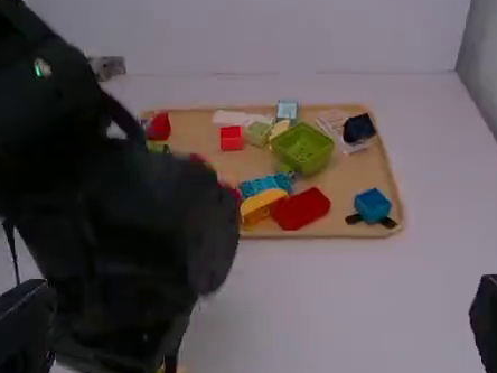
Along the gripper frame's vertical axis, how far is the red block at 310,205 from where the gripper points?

9.0 inches down.

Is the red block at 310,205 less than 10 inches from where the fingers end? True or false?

False.

